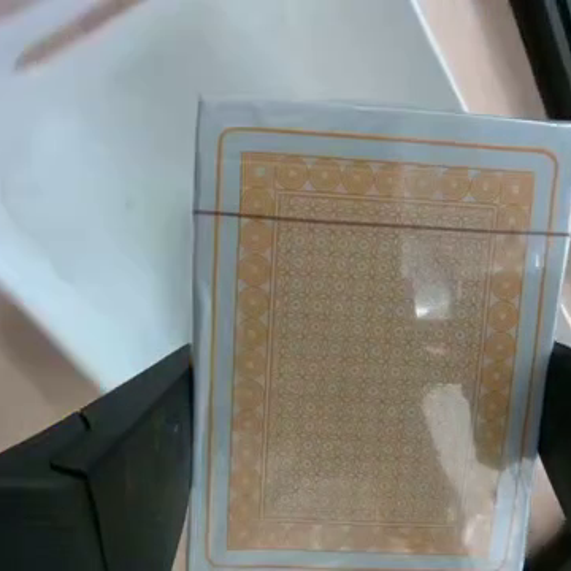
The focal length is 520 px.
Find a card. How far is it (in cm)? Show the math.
Location: (383, 214)
Opposite edges: (195, 334), (550, 344)
Span in the image = sqrt((550 - 195)**2 + (344 - 334)**2) = 355 px
Real span ~ 6.4 cm
Distance = focal length * real span / span in the image = 520 * 6.4 / 355 = 9.4 cm
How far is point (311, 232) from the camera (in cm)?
8.9
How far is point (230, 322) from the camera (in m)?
0.090
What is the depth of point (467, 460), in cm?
9.7
